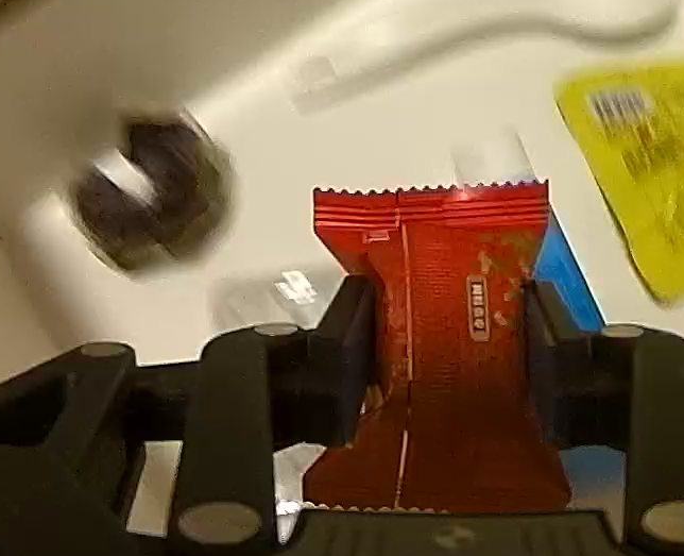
Comparing the spot at pixel (x=671, y=464) and the red snack packet at (x=435, y=280), the smaller distance from the camera belongs to the spot at pixel (x=671, y=464).
Measured in 3D, the distance from the spot at pixel (x=433, y=14) to the red snack packet at (x=435, y=280) is 225 millimeters.
The camera is separated from the spot at pixel (x=40, y=390) by 93 millimeters.
Measured from the camera, the spot at pixel (x=672, y=505) is 66 millimeters away.
The z-distance from the camera to the spot at pixel (x=133, y=390) is 99 millimeters.
The spot at pixel (x=433, y=14) is at a depth of 337 millimeters.
